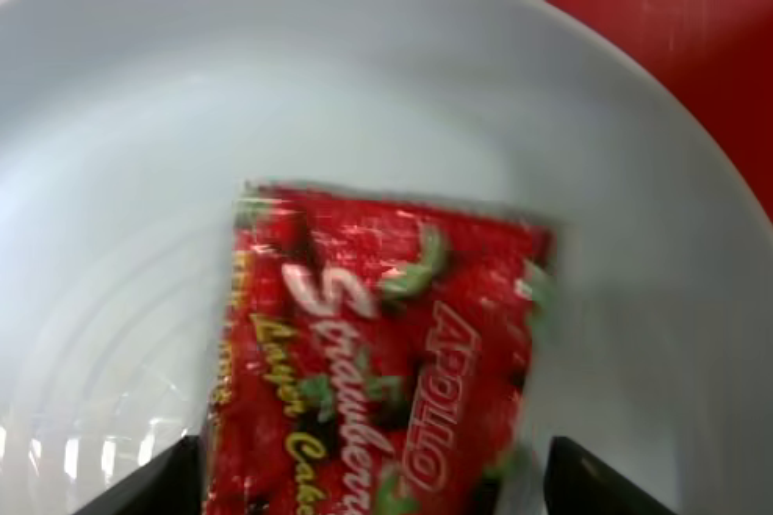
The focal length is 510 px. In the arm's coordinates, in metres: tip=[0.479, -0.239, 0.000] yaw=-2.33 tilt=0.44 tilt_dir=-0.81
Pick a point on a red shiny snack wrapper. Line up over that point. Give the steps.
Red shiny snack wrapper: at (382, 376)
Going straight down, the gripper lands at: (378, 463)
Gap right in the image ≈ 0.001 m
Gap up in the image ≈ 0.016 m
Image right, in the arm's axes = (cos(yaw), sin(yaw)) = (cos(-2.33), sin(-2.33)) = (-0.688, -0.725)
Image up, in the arm's axes = (-sin(yaw), cos(yaw)) = (0.725, -0.688)
Move = gap right × image right + gap up × image up = 0.001 × (-0.688, -0.725) + 0.016 × (0.725, -0.688) = (0.011, -0.012) m
New position = tip + move = (0.479, -0.239) + (0.011, -0.012) = (0.490, -0.251) m
Distance to move = √(0.011² + (-0.012)²) = 0.016 m
Lined up already (within 0.02 m)? 0.016 < 0.02, so yes
